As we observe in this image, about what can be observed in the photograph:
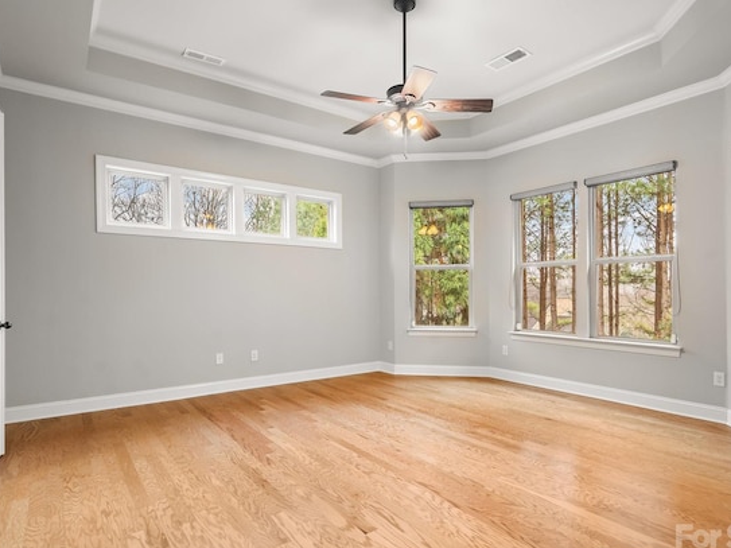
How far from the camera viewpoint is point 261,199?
5.38 metres

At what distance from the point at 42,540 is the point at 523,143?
536cm

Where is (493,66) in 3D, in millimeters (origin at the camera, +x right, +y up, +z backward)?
(1177, 1898, -4142)

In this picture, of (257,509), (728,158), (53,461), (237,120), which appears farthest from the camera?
(237,120)

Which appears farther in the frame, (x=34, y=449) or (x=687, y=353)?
(x=687, y=353)

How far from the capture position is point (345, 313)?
5.89 m

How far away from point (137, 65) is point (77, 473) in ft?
10.6

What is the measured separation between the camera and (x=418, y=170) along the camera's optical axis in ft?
19.4

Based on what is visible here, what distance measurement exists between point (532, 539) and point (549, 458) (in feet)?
3.50

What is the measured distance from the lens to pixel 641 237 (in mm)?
4312

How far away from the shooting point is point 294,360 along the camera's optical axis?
5.46 metres

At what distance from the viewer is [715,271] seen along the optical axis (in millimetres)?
3755

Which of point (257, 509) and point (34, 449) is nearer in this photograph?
point (257, 509)

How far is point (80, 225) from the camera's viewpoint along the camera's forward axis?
4226 mm

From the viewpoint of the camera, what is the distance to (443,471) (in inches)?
109

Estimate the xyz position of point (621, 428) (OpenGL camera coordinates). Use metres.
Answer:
(2.06, -1.25, -3.56)

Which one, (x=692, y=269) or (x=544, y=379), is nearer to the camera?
(x=692, y=269)

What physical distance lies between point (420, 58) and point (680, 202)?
267 centimetres

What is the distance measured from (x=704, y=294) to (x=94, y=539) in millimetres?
4633

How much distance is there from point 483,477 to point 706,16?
3313 millimetres

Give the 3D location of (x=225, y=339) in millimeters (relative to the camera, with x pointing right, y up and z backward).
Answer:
(-1512, -719, -4983)

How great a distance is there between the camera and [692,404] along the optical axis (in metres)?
3.85

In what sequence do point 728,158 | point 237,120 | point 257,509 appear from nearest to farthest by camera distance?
point 257,509
point 728,158
point 237,120
